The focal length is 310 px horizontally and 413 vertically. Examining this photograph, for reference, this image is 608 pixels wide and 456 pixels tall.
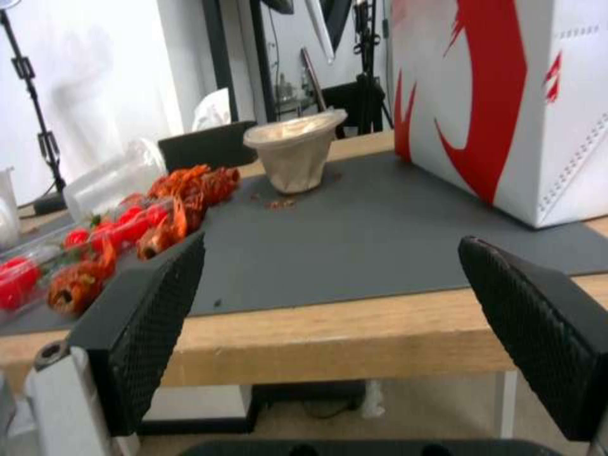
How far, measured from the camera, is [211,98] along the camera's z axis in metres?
0.784

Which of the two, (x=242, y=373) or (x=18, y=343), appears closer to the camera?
(x=242, y=373)

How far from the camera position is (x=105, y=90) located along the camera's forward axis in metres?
0.873

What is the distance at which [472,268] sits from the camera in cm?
11.3

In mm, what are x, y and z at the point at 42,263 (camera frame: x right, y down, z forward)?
(-277, 28, 321)

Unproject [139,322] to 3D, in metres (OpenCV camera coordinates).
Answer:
(-0.042, 0.018, 0.078)

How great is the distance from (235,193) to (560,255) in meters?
0.424

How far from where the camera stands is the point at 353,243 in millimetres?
265

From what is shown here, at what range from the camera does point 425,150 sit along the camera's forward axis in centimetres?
36.4

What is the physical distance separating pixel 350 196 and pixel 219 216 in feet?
0.584

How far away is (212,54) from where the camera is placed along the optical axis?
36.94 inches

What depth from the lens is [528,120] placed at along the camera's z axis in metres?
0.206

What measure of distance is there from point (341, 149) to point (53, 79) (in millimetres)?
865

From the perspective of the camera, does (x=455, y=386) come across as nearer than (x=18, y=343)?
No

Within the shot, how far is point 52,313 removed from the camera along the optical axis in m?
0.268

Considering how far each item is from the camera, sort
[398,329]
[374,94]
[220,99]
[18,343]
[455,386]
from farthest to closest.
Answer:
[374,94] > [455,386] > [220,99] > [18,343] > [398,329]

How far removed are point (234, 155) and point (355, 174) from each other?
1.271 ft
